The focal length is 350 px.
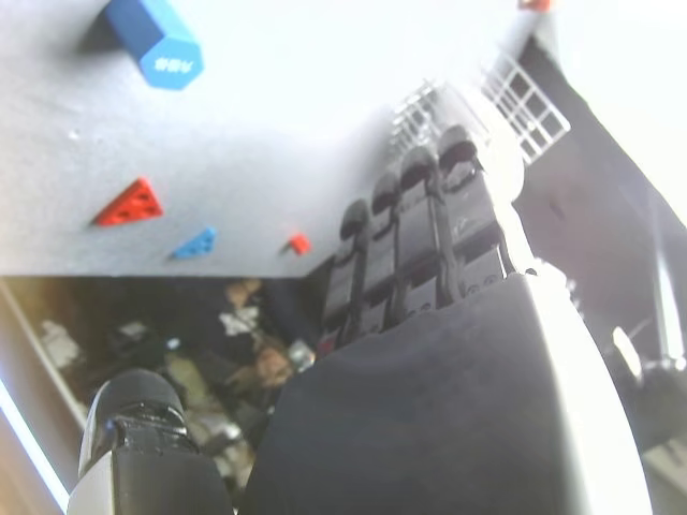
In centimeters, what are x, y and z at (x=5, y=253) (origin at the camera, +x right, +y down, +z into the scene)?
(-26.0, -1.5, 24.8)

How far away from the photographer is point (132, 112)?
22.1cm

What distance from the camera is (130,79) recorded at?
0.20 meters

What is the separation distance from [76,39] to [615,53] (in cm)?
57.9

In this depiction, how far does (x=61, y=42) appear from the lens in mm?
163

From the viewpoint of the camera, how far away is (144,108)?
225mm

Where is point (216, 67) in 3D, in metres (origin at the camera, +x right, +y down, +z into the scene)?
(-0.100, -0.137, 0.233)

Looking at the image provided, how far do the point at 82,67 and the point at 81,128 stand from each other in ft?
0.14

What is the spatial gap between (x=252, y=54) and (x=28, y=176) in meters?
0.16

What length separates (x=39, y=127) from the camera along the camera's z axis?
0.621 feet

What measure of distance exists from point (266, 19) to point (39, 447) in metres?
0.54

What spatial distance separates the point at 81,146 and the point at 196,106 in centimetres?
7.7

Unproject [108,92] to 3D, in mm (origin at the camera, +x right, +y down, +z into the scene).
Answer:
(-149, -104, 200)

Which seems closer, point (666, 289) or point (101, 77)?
point (101, 77)

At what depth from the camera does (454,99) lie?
0.46 m

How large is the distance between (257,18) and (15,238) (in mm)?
226

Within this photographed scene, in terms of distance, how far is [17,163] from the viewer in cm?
19.9

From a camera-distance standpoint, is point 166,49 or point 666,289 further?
point 666,289

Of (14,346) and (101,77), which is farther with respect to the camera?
(14,346)

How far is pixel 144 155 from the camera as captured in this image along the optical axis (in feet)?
0.84

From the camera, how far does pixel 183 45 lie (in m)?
0.17
